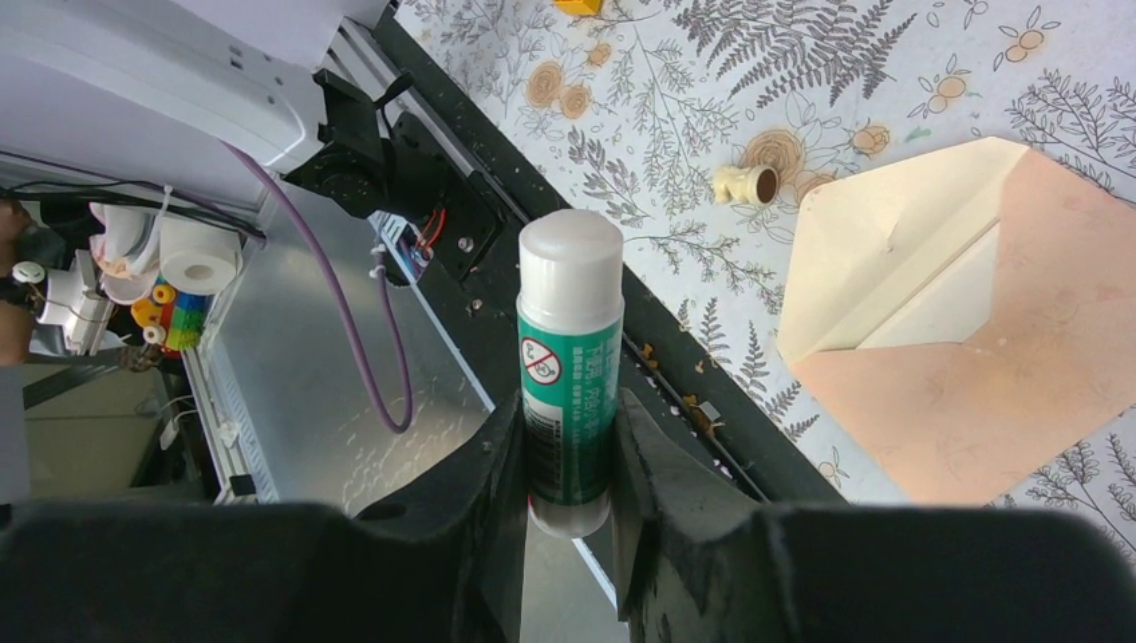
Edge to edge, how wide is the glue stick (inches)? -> Looks like 0.7 in.
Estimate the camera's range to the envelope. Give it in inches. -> It's about 11.5 in away.
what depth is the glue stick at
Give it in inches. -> I'd estimate 3.8 in.
